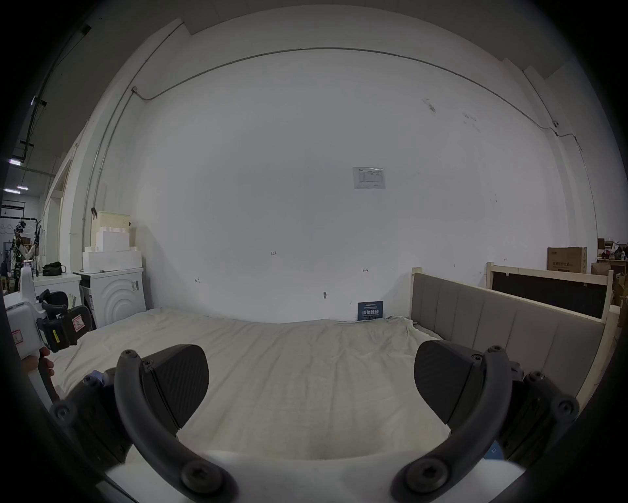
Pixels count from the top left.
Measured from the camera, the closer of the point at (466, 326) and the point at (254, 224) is the point at (466, 326).
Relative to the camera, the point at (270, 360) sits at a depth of 27.2in.
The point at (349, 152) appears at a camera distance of 47.0in.
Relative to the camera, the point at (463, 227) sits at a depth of 45.6in.
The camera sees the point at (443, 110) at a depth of 45.4in.
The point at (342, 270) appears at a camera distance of 47.4in.
